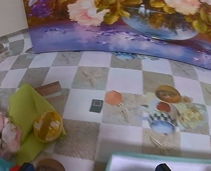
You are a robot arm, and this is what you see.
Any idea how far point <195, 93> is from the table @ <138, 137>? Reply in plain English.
Roughly 15.7 centimeters in a straight line.

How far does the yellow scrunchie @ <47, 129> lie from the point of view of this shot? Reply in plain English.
The depth is 19.4 centimeters.

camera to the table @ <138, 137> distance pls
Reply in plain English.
I'd estimate 20.4 centimeters.

